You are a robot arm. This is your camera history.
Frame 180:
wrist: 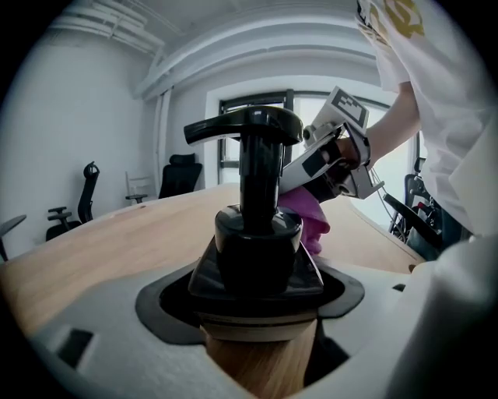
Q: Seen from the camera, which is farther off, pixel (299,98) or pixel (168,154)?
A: Pixel (168,154)
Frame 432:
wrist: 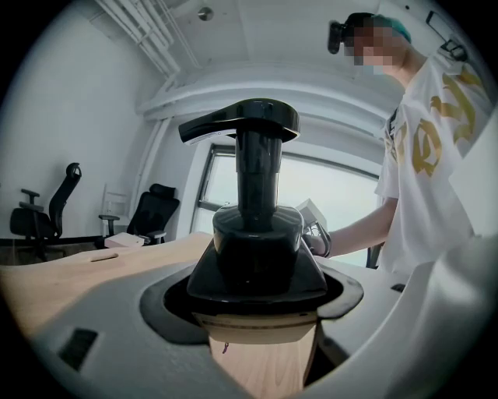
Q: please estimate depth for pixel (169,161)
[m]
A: 1.364 m
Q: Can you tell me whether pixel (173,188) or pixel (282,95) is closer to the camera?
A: Pixel (282,95)
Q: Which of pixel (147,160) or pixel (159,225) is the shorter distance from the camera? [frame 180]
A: Pixel (159,225)
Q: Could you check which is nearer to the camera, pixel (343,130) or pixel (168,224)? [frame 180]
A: Pixel (343,130)
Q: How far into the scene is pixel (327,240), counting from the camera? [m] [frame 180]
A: 0.189 m
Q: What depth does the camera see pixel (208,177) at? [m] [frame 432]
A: 1.559 m
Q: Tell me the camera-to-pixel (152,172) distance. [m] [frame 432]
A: 1.340 m
